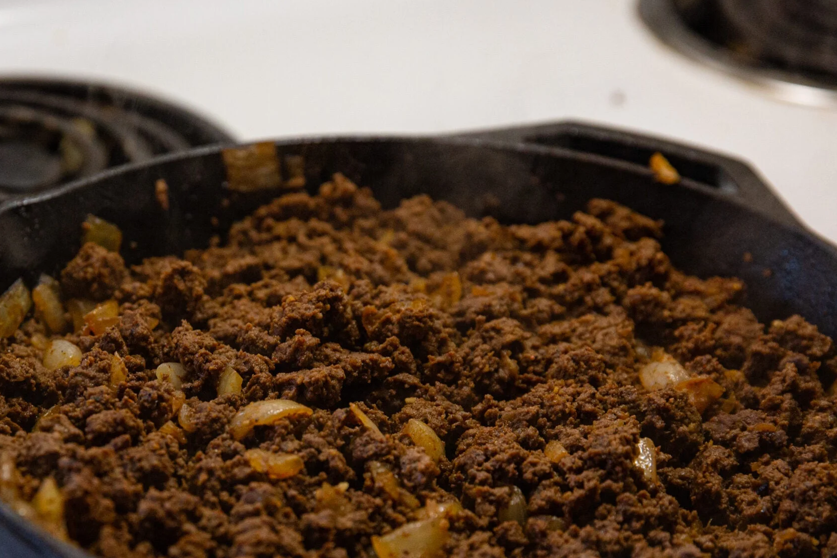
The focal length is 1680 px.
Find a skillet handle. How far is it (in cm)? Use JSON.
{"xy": [641, 154], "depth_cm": 56.2}
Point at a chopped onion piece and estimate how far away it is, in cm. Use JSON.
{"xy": [3, 319], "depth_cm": 48.4}
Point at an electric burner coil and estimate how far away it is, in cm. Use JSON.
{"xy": [49, 138], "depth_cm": 64.1}
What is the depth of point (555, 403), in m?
0.469
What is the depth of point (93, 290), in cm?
50.8
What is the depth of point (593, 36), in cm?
78.4
